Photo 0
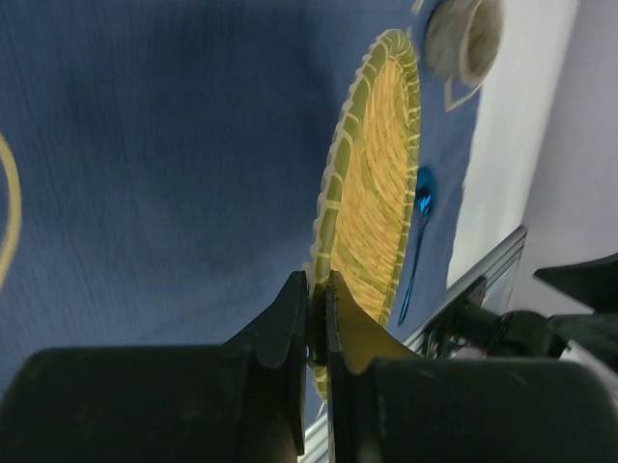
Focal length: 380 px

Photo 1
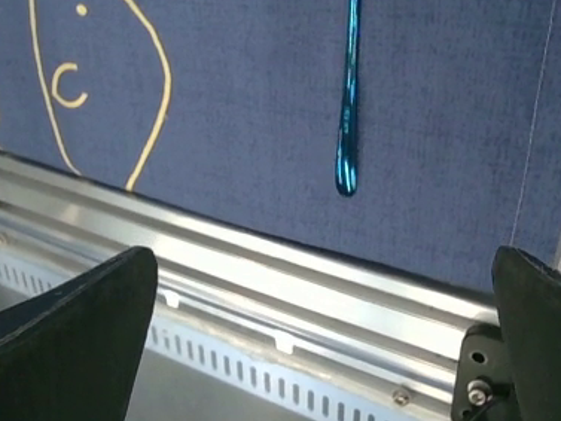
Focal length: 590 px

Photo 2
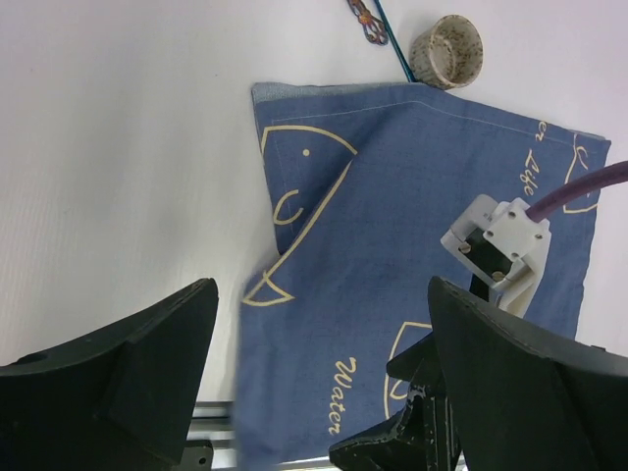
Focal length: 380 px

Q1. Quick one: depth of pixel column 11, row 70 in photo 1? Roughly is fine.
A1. 41 cm

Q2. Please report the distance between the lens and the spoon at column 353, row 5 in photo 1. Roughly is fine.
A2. 25 cm

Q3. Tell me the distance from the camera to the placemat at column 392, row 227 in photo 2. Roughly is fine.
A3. 43 cm

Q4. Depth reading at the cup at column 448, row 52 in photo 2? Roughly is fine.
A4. 43 cm

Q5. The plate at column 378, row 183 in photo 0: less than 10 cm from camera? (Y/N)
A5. N

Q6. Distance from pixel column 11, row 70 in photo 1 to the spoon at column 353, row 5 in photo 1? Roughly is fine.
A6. 27 cm

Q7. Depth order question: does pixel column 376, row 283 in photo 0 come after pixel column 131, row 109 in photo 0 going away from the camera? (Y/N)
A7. Y

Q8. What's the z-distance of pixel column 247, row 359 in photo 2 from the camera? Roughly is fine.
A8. 38 cm

